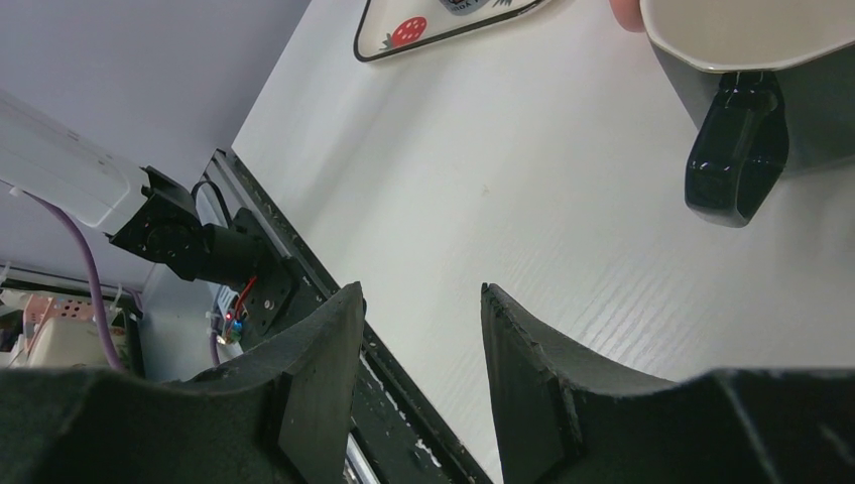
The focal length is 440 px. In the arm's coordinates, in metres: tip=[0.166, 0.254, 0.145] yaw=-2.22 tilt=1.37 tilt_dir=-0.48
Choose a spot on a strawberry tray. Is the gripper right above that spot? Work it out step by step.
Strawberry tray: pixel (401, 24)
Spot straight below the gripper: (576, 349)
Gap right in the image ≈ -0.134 m
Gap up in the image ≈ 0.354 m
Image right, in the arm's axes = (cos(yaw), sin(yaw)) = (cos(-2.22), sin(-2.22)) = (-0.605, -0.797)
Image up, in the arm's axes = (-sin(yaw), cos(yaw)) = (0.797, -0.605)
Move = gap right * image right + gap up * image up = -0.134 * (-0.605, -0.797) + 0.354 * (0.797, -0.605) = (0.363, -0.107) m
Goal = tip + move = (0.166, 0.254) + (0.363, -0.107) = (0.529, 0.147) m
Distance to move = sqrt(0.363^2 + (-0.107)^2) = 0.378 m
Lined up (within 0.02 m)? 0.378 >= 0.02, so no
